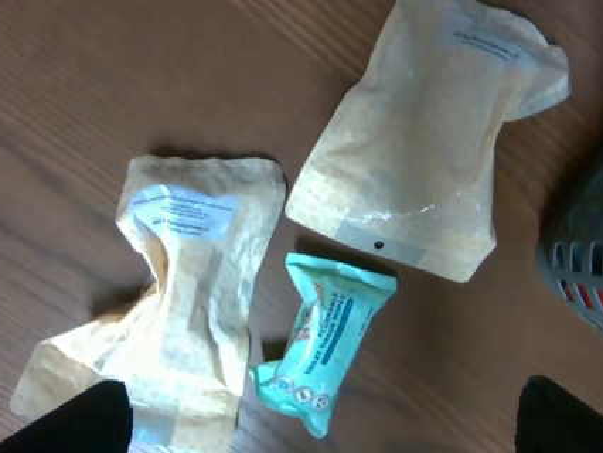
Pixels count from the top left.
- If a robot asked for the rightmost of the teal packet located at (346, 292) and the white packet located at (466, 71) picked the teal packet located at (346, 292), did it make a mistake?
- Yes
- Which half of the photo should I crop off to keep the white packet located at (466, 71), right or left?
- Left
